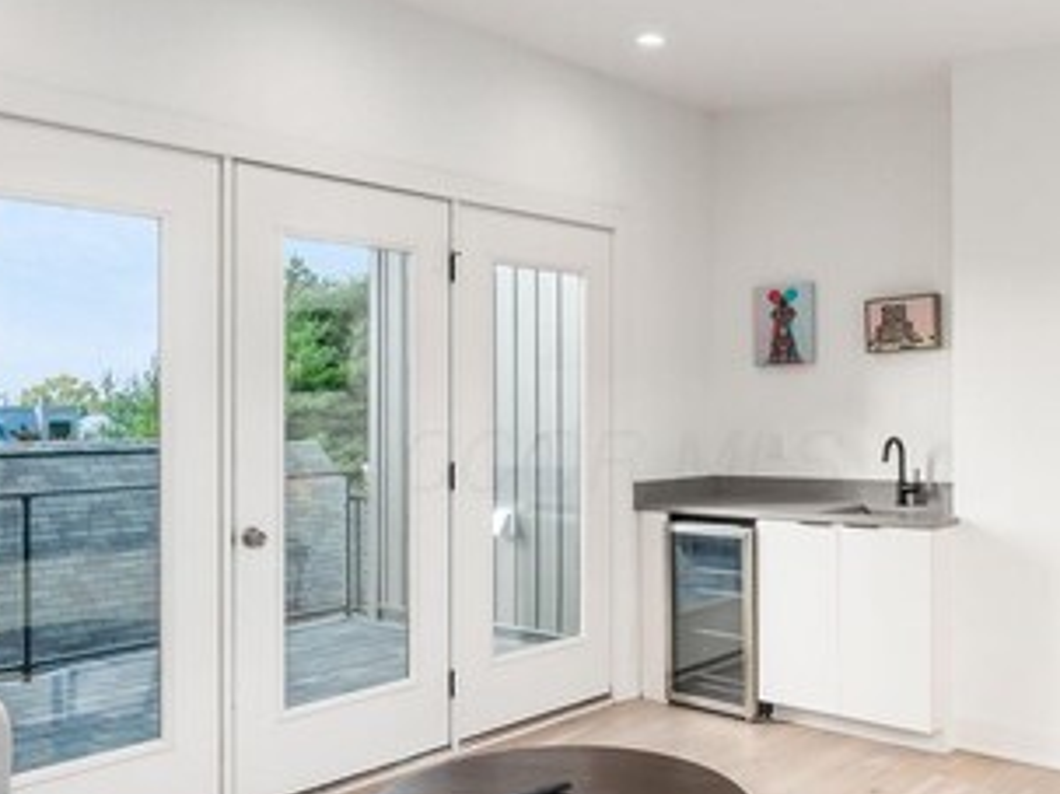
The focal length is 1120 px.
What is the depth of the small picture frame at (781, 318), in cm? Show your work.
Opposite edges: (785, 281), (785, 367)
Actual size ~ 39.2 cm
Apparent size = 367 - 281 = 86 px
Depth = focal length * actual size / apparent size = 1120 * 39.2 / 86 = 510.5 cm
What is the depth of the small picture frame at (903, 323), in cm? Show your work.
Opposite edges: (863, 323), (944, 323)
Actual size ~ 34.8 cm
Apparent size = 944 - 863 = 81 px
Depth = focal length * actual size / apparent size = 1120 * 34.8 / 81 = 481.2 cm
